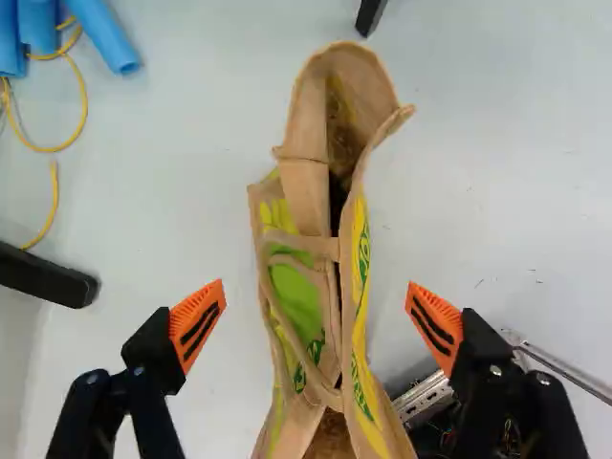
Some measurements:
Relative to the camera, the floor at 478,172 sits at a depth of 0.514 m.
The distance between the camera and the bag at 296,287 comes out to 0.383 m.
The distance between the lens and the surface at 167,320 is 0.130 m.
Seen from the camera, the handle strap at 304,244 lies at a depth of 0.226 m.
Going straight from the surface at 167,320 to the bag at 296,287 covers 0.261 m.
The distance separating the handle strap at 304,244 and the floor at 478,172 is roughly 0.502 m.
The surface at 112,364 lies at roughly 0.500 m from the camera.
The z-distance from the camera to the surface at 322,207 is 0.220 m.
